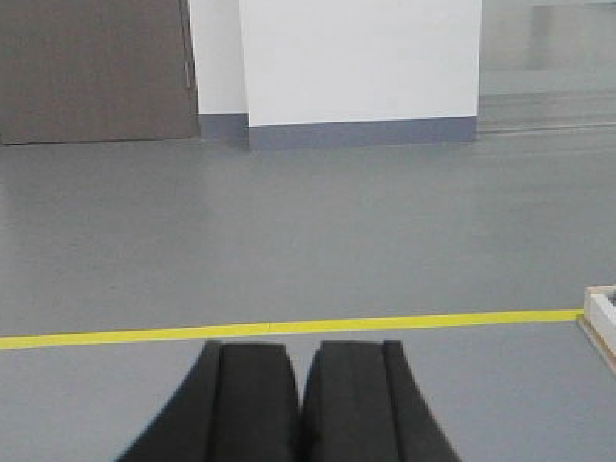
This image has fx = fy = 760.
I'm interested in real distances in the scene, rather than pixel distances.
Question: Kindly provide the distance between pixel (x=536, y=430) and pixel (x=476, y=320). Answer in a sentence.
Answer: The vector from pixel (x=536, y=430) to pixel (x=476, y=320) has a length of 0.42 meters.

Question: What's the z-distance of pixel (x=132, y=147) from the camera? Tell me briefly.
Answer: Pixel (x=132, y=147) sits 3.30 meters from the camera.

Question: I'd like the distance from the camera to pixel (x=476, y=320). Tell me briefly.
Answer: The camera's distance to pixel (x=476, y=320) comes out to 1.87 meters.

Question: How far away from the viewer does pixel (x=334, y=448) sit? Tell me briefly.
Answer: Pixel (x=334, y=448) appears at a camera distance of 0.10 meters.

